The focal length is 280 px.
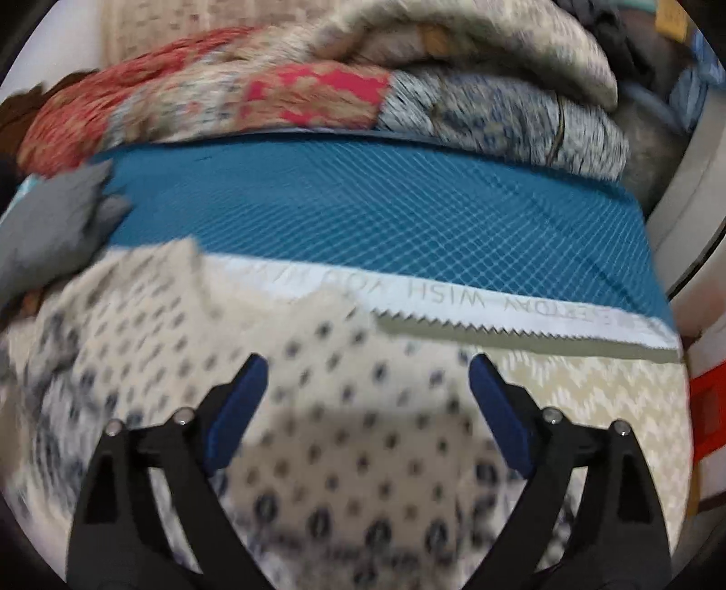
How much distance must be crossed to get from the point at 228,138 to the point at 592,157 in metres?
0.647

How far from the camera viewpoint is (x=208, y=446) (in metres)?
0.060

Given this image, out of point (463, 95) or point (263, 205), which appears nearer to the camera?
point (263, 205)

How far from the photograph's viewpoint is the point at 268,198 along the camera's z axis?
296mm

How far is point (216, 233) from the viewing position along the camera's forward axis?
0.264m

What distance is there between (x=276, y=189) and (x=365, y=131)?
0.181 m

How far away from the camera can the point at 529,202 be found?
30.5 centimetres

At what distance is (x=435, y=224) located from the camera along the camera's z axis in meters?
0.270

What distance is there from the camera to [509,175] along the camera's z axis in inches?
13.18

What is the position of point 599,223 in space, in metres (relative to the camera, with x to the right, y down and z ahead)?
(0.331, -0.094, 0.291)

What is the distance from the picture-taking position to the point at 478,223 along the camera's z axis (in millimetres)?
275

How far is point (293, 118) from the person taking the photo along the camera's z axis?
386 mm

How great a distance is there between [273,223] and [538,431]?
27.5cm

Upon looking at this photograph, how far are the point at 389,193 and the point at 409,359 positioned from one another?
0.646 feet

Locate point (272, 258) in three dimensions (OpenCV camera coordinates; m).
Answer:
(-0.085, -0.028, 0.241)

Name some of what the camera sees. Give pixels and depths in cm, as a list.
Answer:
- pale zigzag-edged strip (499,313): 21.6 cm
- sweater (327,454): 12.6 cm

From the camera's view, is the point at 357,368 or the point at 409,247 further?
the point at 409,247
